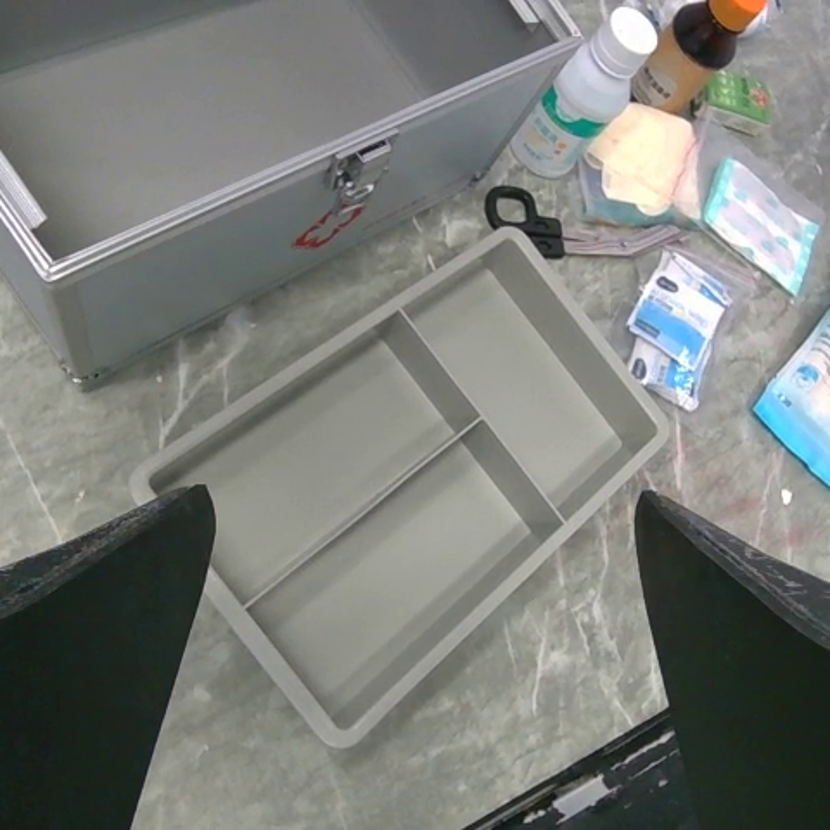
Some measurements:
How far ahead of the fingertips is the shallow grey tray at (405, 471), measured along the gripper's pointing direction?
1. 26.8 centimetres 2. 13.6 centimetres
2. 13.6 centimetres

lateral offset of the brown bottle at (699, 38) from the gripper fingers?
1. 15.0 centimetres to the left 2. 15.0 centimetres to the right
2. 15.0 centimetres to the right

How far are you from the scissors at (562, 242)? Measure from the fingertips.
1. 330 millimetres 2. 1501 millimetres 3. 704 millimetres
1. 330 millimetres

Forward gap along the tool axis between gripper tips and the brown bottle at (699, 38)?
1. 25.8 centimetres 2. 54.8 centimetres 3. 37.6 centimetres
3. 37.6 centimetres

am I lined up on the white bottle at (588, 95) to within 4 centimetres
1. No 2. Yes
1. No

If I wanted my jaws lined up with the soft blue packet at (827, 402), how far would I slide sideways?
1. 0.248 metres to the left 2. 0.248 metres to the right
2. 0.248 metres to the right

